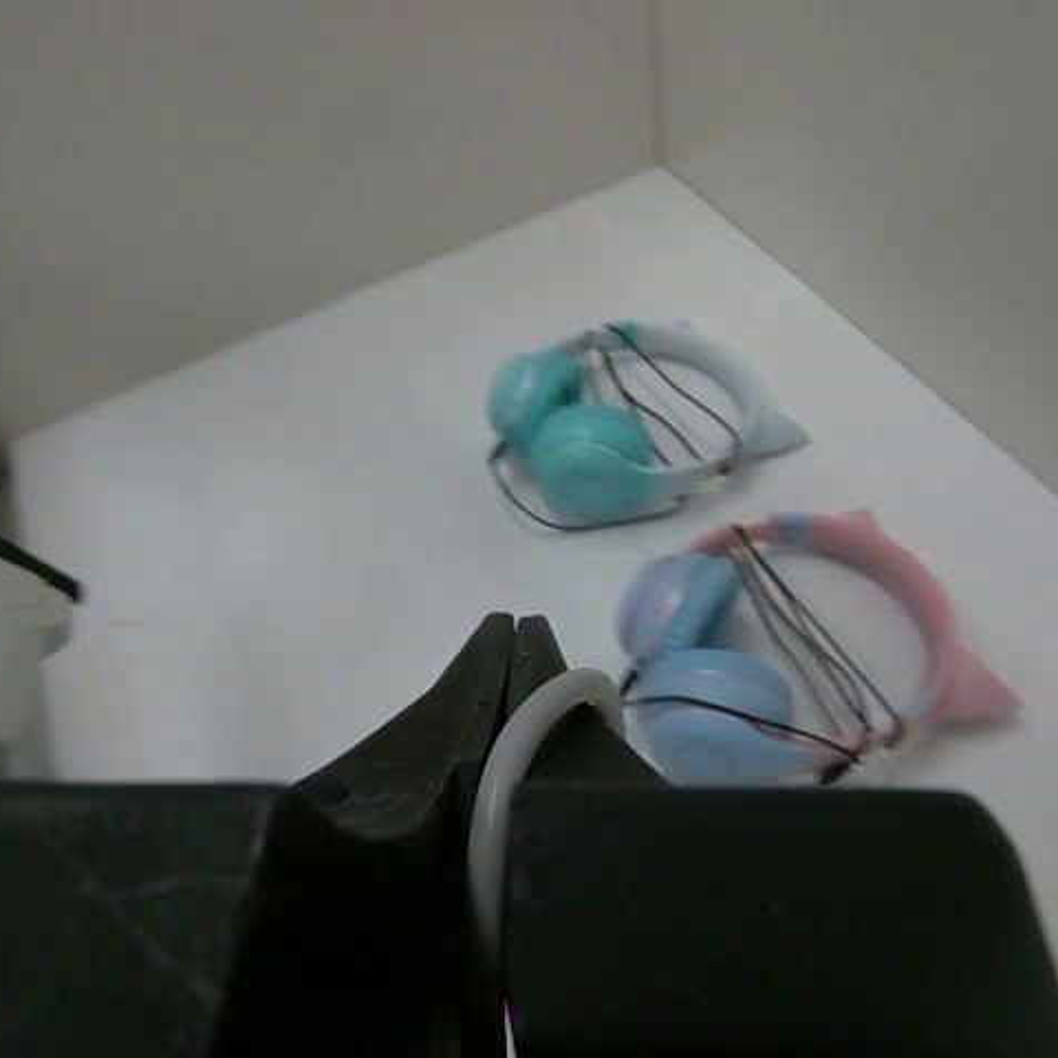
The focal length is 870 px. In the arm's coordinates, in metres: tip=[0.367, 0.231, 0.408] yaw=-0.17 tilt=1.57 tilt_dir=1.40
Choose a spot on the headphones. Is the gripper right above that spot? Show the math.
Headphones: pixel (715, 706)
Going straight down, the gripper lands at: (648, 1038)
Error right in the picture ~ 0.049 m
Error up in the picture ~ 0.143 m
Picture right, in the arm's axes = (cos(yaw), sin(yaw)) = (cos(-0.17), sin(-0.17)) = (0.986, -0.169)
Picture up, in the arm's axes = (-sin(yaw), cos(yaw)) = (0.169, 0.986)
Move = error right * picture right + error up * picture up = 0.049 * (0.986, -0.169) + 0.143 * (0.169, 0.986) = (0.072, 0.133) m
Goal = tip + move = (0.367, 0.231) + (0.072, 0.133) = (0.439, 0.364) m
Length of the move = sqrt(0.072**2 + 0.133**2) = 0.151 m
Lined up (within 0.02 m)? 0.151 >= 0.02, so no
